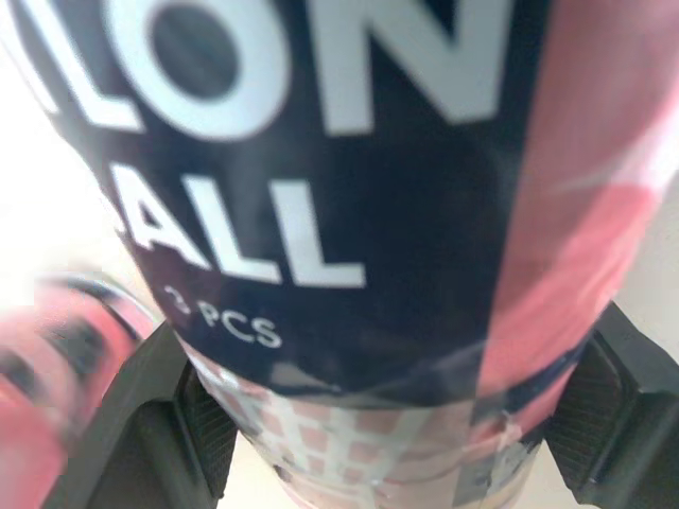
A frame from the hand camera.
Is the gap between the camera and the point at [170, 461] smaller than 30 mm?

no

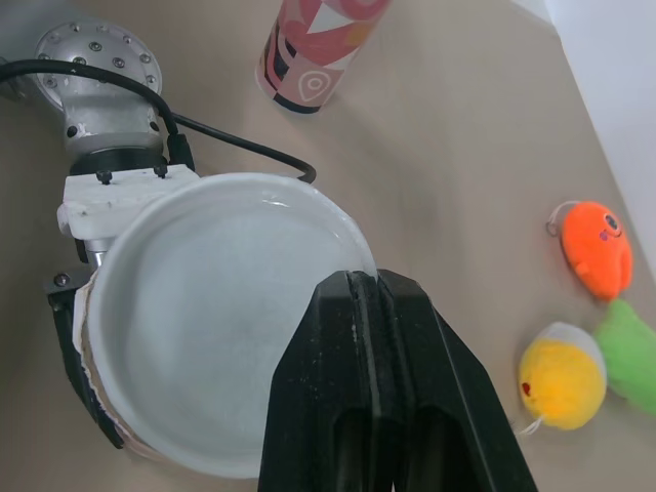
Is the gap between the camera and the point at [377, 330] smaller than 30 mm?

no

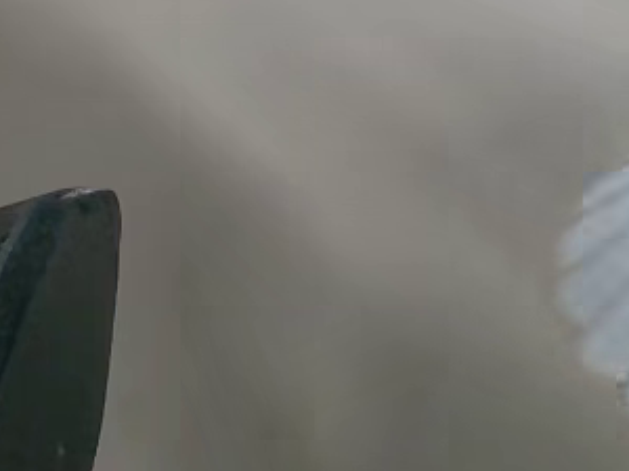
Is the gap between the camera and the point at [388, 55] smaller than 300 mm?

yes

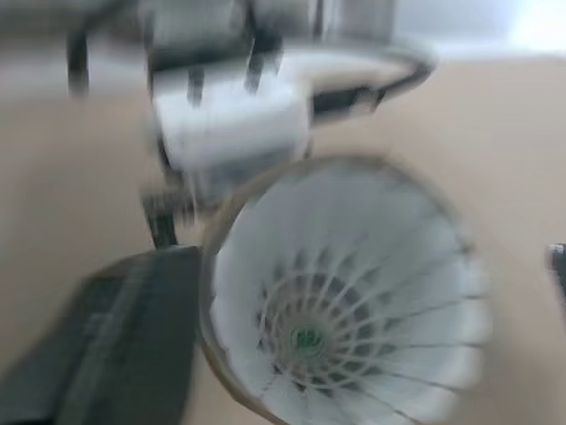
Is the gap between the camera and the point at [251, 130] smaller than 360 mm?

yes

